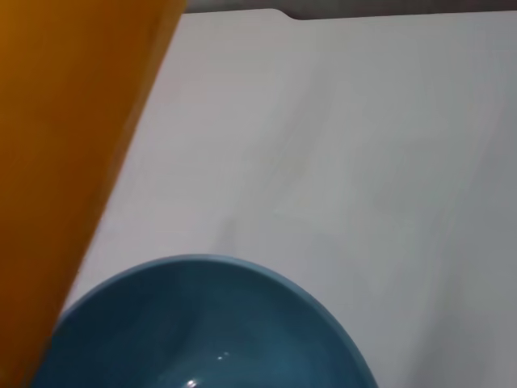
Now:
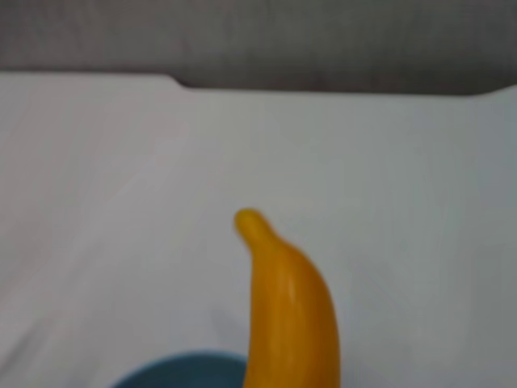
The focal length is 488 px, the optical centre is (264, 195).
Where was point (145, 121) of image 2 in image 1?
[254, 44]
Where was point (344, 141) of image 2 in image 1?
[493, 52]
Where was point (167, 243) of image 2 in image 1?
[294, 176]
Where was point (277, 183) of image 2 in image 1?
[413, 106]
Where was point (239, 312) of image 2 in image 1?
[382, 250]
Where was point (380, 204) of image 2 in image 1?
out of view
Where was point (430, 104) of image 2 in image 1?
out of view
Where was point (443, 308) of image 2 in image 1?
out of view
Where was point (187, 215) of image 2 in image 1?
[311, 145]
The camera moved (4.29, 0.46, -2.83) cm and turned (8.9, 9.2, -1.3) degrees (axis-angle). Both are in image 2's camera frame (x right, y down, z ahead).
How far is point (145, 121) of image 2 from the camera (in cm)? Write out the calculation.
In image 1: (254, 44)
Lens distortion: small
Without the rotation = (254, 44) rotated by (-8.9, -9.2, 1.3) degrees = (179, 121)
Disparity in x = 179 - 145 = 34 px
Pixels from centre = 179 - 264 = -85 px
Depth = (focal length × move right - pixels from centre × move ahead) / disparity = (488 × 4.29 - (-85) × (-2.83)) / 34 = (2093.52 - 240.55) / 34 = 1852.97 / 34 = 54.5 cm
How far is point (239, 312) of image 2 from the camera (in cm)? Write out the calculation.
In image 1: (382, 250)
Lens distortion: small
Without the rotation = (382, 250) rotated by (-8.9, -9.2, 1.3) degrees = (302, 328)
Disparity in x = 302 - 239 = 63 px
Pixels from centre = 302 - 264 = 38 px
Depth = (focal length × move right - pixels from centre × move ahead) / disparity = (488 × 4.29 - 38 × (-2.83)) / 63 = (2093.52 - (-107.54)) / 63 = 2201.06 / 63 = 34.9 cm
